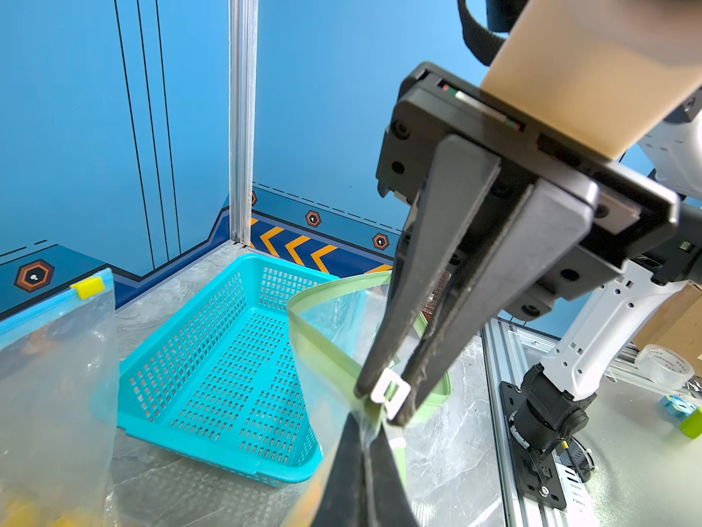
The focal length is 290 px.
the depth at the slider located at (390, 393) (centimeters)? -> 8.5 centimeters.
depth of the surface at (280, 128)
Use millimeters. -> Depth: 740 millimeters.
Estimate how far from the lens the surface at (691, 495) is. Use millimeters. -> Somewhere near 490 millimeters.
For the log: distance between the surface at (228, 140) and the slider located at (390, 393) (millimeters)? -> Best guess: 811 millimeters.
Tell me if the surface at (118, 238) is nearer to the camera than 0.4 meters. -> no
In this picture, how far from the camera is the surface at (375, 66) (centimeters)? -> It's roughly 61.9 centimeters from the lens.
